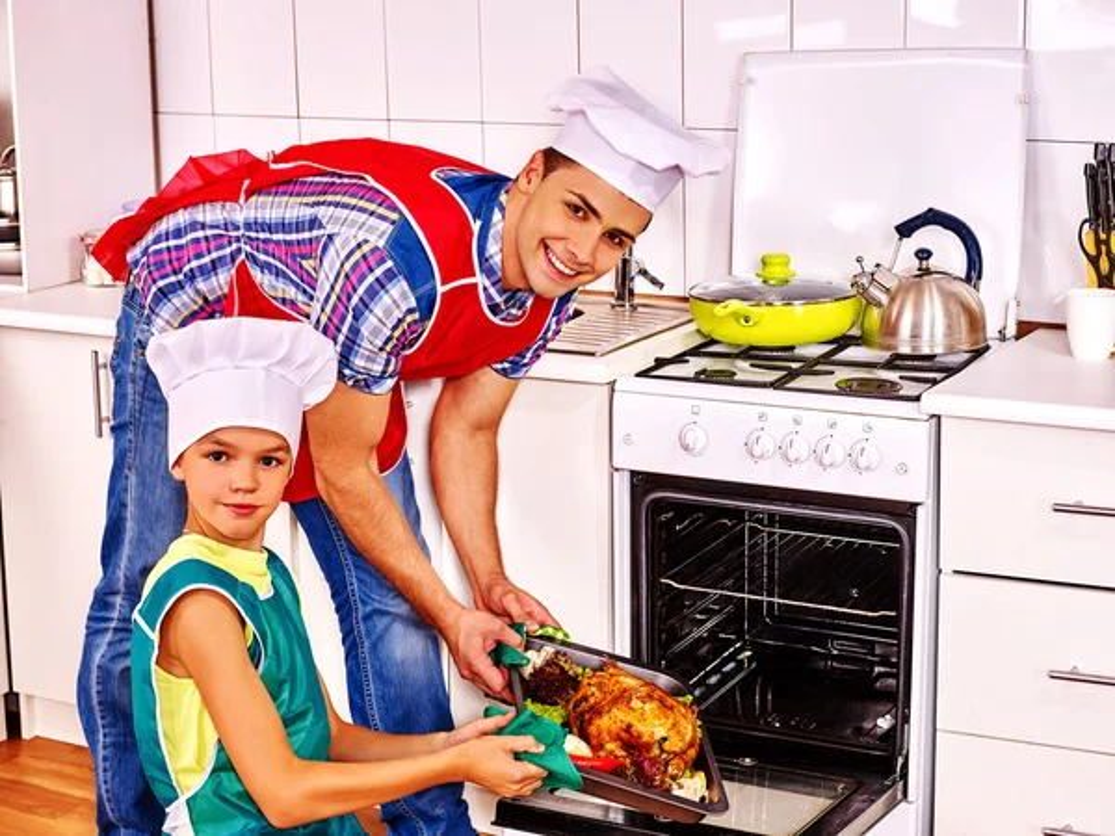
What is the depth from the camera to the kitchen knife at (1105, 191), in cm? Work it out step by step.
Opposite edges: (1104, 142), (1103, 231)
Physical size parallel to the image plane ≈ 13.7 cm
Size in the image = √((1104 − 1103)² + (231 − 142)²) = 89 px
Focal length ≈ 1750 px
Distance = focal length × physical size ÷ size in the image = 1750 × 13.7 ÷ 89 = 269.4 cm
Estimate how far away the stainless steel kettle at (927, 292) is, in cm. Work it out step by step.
Opposite edges: (928, 207), (928, 355)
Physical size parallel to the image plane ≈ 23.0 cm
Size in the image = 355 − 207 = 148 px
Distance = focal length × physical size ÷ size in the image = 1750 × 23.0 ÷ 148 = 272.0 cm
